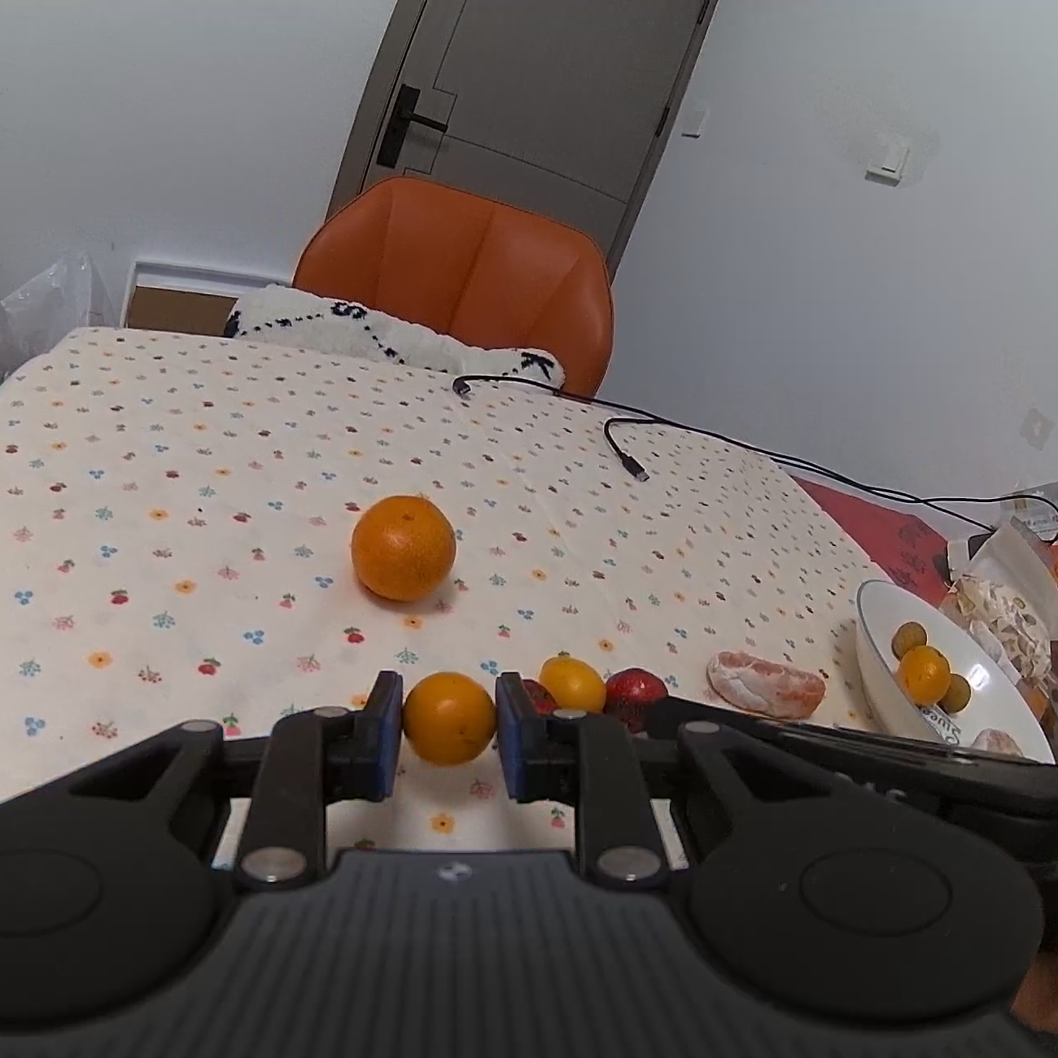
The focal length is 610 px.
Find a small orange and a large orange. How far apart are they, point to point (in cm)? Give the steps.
Small orange: pixel (447, 710), depth: about 13.8 cm
Large orange: pixel (401, 545), depth: about 22.9 cm
Offset across the image: about 4.2 cm
Depth offset = 22.9 - 13.8 = 9.1 cm
Total distance = sqrt(offset across the image^2 + depth offset^2) = sqrt(4.2^2 + 9.1^2) = 10.0 cm
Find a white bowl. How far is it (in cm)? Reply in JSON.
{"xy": [885, 608], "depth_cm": 34.2}
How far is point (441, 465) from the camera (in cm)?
36.2
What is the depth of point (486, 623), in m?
0.253
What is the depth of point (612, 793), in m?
0.077
